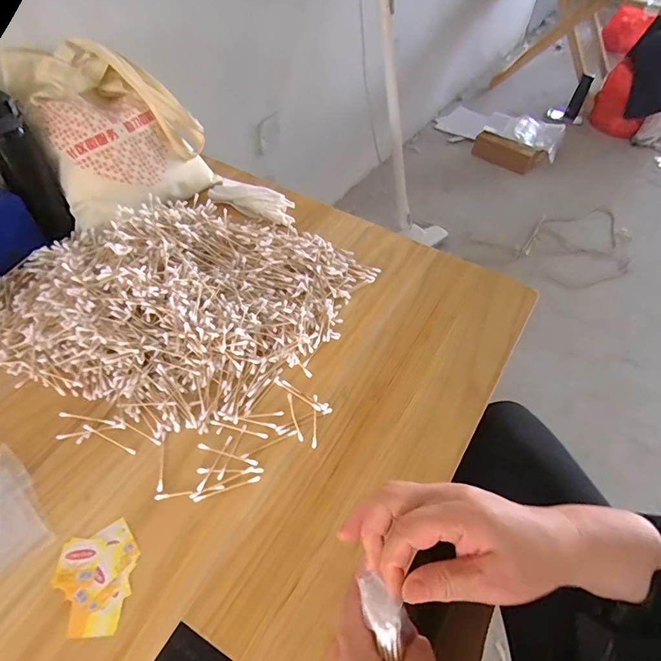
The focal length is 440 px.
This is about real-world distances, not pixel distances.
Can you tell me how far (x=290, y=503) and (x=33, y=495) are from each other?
11.02 inches

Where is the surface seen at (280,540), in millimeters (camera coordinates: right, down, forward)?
(-53, 220, 448)

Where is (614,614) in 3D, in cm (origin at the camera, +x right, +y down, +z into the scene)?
(19.8, 19.8, 29.7)

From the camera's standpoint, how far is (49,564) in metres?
0.426

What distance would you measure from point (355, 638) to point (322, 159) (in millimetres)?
1440

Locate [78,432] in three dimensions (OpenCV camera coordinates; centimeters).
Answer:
(-29.9, 12.2, 51.5)

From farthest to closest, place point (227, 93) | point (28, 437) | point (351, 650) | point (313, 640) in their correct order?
point (227, 93)
point (28, 437)
point (313, 640)
point (351, 650)

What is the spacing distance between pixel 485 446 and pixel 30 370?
593mm

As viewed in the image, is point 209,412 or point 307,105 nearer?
point 209,412

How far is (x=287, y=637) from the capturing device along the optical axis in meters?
0.394

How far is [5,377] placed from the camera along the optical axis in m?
0.556

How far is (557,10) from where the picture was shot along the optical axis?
7.209 ft

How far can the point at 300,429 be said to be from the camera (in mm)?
529

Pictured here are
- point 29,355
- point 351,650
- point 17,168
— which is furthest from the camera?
point 17,168

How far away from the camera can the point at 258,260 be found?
70.2 centimetres

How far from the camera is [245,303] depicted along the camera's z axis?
634mm

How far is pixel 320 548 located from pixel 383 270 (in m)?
0.448

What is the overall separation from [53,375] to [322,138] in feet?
3.732

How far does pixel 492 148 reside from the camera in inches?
75.03

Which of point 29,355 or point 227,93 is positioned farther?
point 227,93

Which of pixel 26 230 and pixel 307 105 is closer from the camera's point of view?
pixel 26 230

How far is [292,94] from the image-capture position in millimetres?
1318

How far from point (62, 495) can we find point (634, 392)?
1504 millimetres
